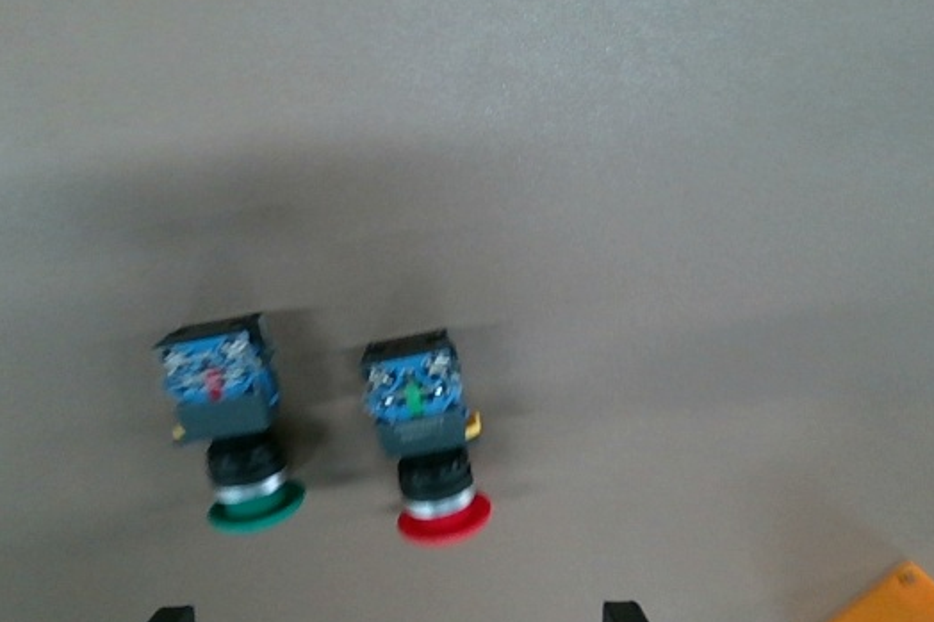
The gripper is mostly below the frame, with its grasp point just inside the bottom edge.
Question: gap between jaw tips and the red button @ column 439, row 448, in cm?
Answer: That's about 10.2 centimeters.

